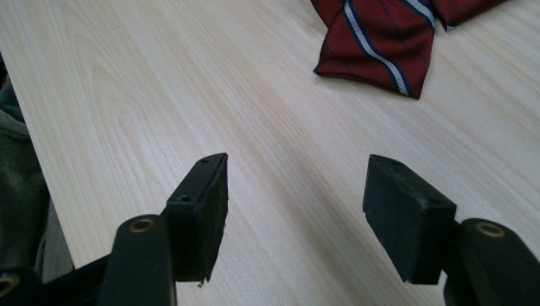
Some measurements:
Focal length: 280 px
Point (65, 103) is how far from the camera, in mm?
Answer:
Point (65, 103) has a depth from the camera of 212mm.
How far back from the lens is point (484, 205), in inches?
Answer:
The camera sees point (484, 205) at a depth of 5.2in.
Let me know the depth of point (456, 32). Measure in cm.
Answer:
The z-distance from the camera to point (456, 32) is 15.9cm.
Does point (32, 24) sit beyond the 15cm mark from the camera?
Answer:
Yes.
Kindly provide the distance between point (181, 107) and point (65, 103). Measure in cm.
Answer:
Going straight from point (181, 107) to point (65, 103) covers 10.1cm.
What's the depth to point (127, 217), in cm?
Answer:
Point (127, 217) lies at roughly 17.2cm from the camera.
